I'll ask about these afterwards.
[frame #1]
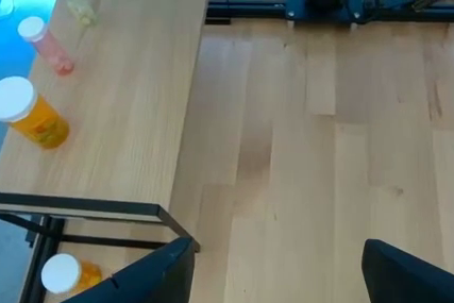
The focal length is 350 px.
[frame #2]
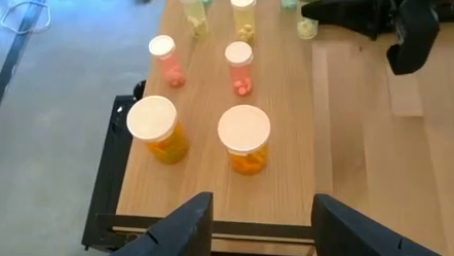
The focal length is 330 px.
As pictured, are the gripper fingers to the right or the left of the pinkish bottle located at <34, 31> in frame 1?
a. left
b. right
b
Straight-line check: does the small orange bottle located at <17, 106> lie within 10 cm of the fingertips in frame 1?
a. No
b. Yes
a
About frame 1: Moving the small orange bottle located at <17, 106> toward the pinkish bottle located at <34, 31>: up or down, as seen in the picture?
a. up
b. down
a
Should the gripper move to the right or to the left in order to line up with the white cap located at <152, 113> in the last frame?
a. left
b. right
a
